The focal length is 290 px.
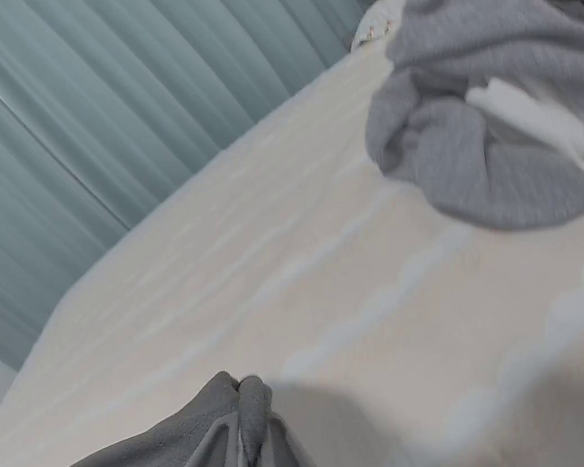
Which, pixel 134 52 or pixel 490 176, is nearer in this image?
pixel 490 176

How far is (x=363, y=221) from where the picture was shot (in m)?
0.217

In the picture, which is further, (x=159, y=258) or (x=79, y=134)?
(x=79, y=134)

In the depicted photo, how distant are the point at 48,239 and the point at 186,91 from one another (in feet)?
3.373

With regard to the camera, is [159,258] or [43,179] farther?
[43,179]

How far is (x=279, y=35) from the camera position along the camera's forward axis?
112.7 cm

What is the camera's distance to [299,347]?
16.2cm

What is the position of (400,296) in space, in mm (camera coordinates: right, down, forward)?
(58, 32, 151)

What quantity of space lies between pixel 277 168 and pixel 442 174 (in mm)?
296

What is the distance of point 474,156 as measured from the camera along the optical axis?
0.156 meters

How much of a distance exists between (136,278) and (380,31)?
0.926 metres

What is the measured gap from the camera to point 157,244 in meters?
0.543

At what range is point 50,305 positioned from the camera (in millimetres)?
1324

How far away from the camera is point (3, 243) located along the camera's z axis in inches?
43.55

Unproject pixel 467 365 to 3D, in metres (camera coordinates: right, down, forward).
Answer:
(0.074, 0.051, 0.105)

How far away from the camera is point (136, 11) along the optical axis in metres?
0.928

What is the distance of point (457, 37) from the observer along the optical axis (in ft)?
0.544

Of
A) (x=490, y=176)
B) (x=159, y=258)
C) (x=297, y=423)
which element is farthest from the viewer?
(x=159, y=258)

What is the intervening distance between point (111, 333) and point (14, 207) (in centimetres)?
137.5

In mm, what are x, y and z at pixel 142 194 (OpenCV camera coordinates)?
(-689, -196, 1241)

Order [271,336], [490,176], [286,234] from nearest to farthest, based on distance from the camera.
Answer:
[490,176] < [271,336] < [286,234]

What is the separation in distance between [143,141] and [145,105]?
0.155 m

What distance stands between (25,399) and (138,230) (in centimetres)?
58.5
